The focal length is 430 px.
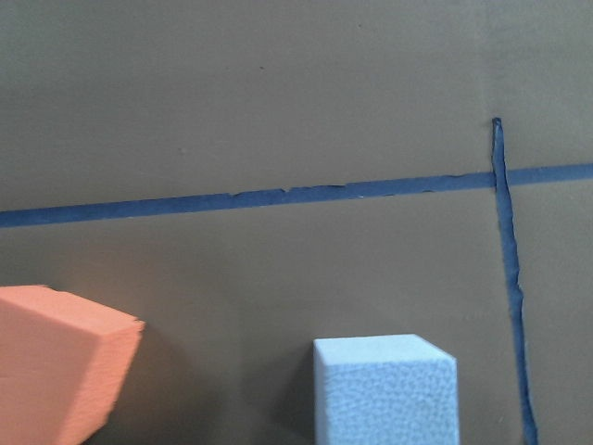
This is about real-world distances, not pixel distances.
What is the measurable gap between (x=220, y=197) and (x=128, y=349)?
9.8cm

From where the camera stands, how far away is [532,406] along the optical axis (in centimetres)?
25.4

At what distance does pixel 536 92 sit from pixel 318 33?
0.470 ft

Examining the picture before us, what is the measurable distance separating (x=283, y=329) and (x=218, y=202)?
8.5 centimetres

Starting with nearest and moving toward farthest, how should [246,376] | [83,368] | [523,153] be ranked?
[83,368] < [246,376] < [523,153]

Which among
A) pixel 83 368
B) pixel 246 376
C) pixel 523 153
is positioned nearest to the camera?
pixel 83 368

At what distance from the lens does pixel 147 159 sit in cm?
25.8

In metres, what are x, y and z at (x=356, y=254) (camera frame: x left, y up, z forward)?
(-0.036, -0.018, 0.259)

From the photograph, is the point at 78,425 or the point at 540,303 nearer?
the point at 78,425

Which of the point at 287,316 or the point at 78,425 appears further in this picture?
the point at 287,316

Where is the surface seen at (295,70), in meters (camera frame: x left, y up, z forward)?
(0.001, 0.096, 0.268)

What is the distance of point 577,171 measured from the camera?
269 mm

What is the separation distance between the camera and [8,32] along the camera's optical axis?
0.858ft

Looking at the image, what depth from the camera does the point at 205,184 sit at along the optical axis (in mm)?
258

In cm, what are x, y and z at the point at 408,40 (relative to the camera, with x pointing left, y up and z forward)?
(-7.0, 11.7, 27.3)

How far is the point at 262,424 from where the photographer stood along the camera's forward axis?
247 mm

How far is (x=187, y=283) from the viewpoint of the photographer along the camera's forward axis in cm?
25.2

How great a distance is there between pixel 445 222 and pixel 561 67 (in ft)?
0.422

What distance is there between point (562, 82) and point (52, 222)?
12.89 inches

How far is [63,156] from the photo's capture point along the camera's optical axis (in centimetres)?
25.6

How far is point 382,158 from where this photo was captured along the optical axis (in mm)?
265

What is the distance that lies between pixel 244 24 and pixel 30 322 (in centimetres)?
20.4

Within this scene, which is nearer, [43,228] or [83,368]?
[83,368]
